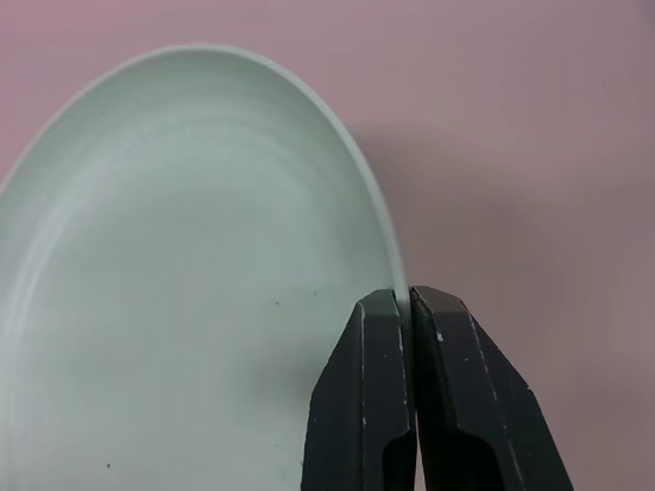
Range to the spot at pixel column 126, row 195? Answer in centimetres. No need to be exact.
17
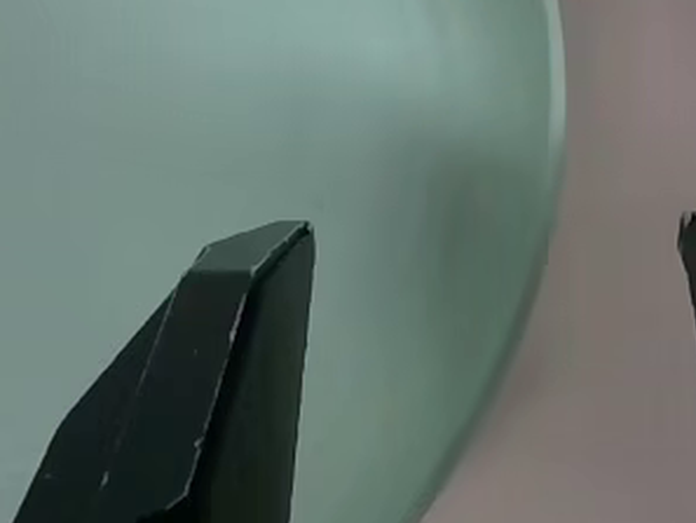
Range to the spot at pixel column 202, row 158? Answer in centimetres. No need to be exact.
15
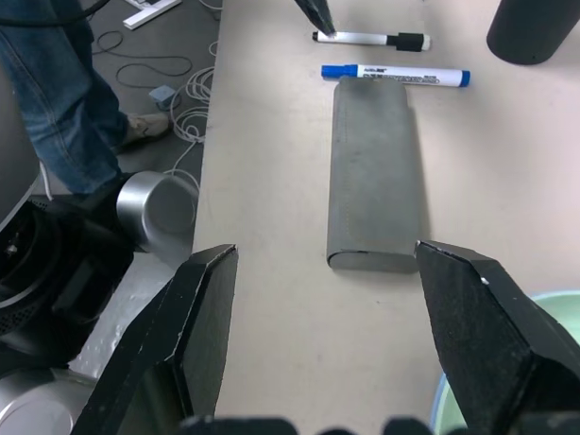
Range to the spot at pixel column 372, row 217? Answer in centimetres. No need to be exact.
24
